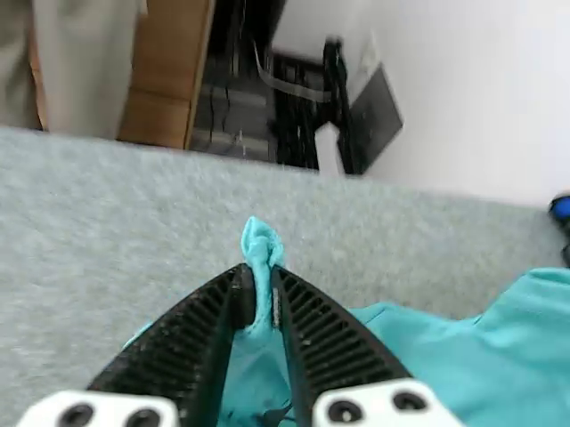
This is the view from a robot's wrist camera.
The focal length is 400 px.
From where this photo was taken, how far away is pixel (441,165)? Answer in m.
Close to 0.956 m.
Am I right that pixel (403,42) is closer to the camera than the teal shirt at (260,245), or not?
No
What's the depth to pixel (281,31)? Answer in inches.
Roughly 55.3 in from the viewpoint.
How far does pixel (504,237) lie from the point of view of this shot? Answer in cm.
51.2 cm, roughly.
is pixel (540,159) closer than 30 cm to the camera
No
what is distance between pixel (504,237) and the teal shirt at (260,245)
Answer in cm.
~47.2 cm
